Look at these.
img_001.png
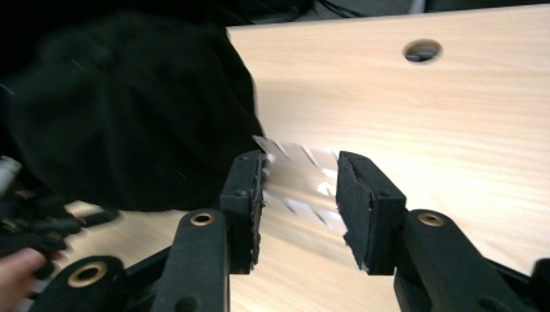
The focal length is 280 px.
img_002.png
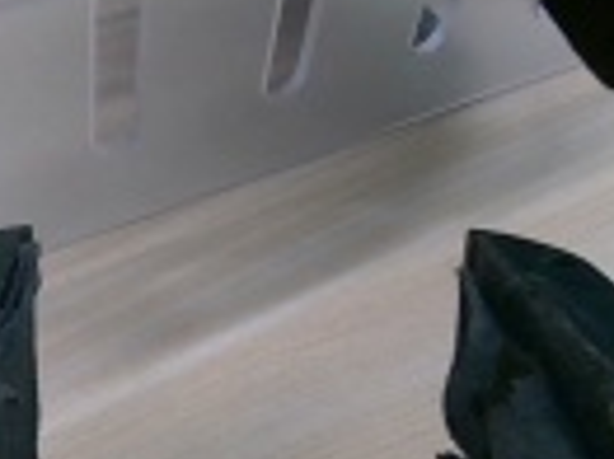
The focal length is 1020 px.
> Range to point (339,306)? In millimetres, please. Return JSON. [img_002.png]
{"answer_mm": 219}
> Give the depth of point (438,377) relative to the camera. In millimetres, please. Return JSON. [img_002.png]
{"answer_mm": 214}
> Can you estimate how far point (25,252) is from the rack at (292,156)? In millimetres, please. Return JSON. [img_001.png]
{"answer_mm": 323}
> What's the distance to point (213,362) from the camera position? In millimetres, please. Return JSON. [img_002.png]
{"answer_mm": 202}
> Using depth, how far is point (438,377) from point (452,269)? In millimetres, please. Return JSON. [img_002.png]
{"answer_mm": 30}
